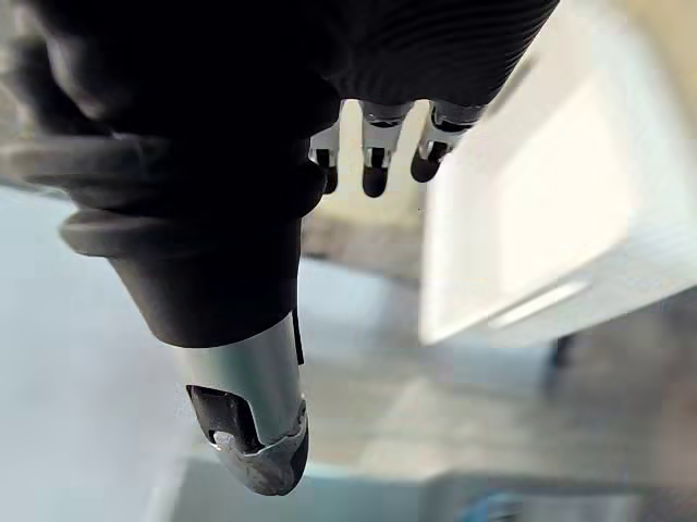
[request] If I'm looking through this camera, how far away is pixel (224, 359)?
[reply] 6.5 centimetres.
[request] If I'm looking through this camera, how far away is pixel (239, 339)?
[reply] 6.4 centimetres.
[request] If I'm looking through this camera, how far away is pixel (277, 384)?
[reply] 7.4 centimetres.
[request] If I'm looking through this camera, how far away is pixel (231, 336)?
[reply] 6.3 centimetres.
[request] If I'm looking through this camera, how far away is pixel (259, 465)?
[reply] 8.6 centimetres.
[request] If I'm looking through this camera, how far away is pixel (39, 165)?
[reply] 4.4 centimetres.
